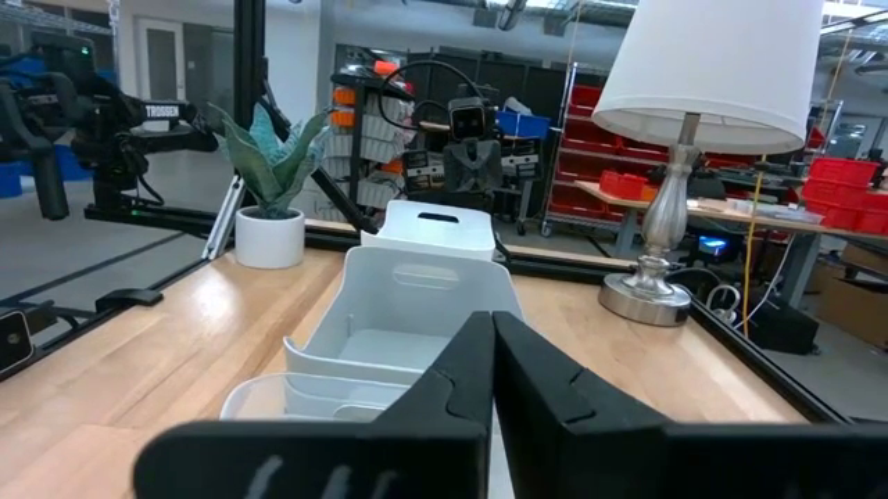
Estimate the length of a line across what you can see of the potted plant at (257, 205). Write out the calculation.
Actual size ~ 22.4 cm
Edge pixels: (249, 265), (270, 118)
Size in pixels = sqrt((270 - 249)**2 + (265 - 118)**2) = 148 px
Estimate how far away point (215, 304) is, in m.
0.520
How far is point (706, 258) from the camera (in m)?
3.447
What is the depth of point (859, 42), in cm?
411.5
